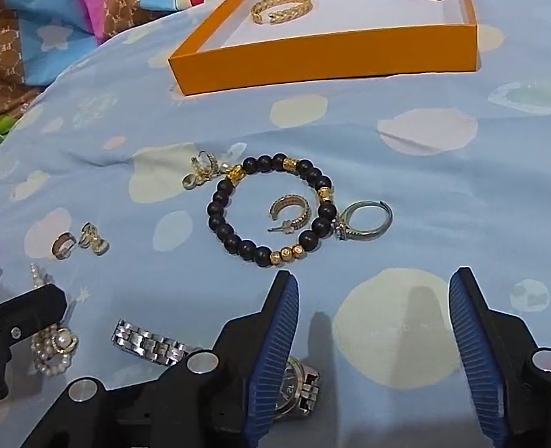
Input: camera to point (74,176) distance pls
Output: approx. 27.9cm
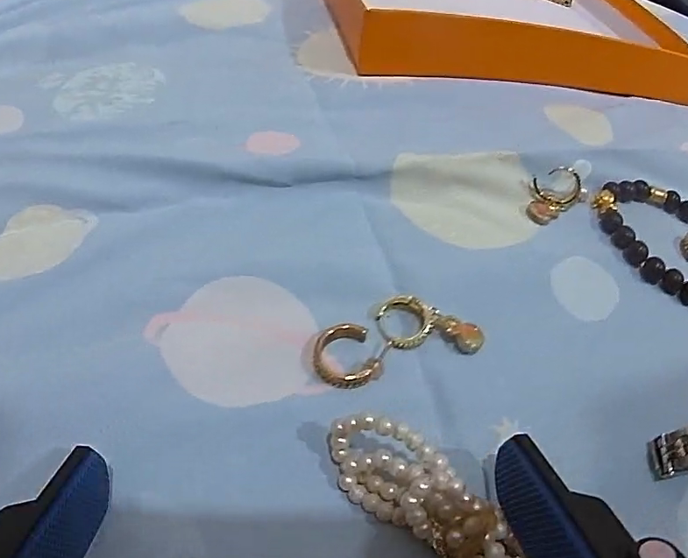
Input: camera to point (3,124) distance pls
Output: approx. 19.4cm
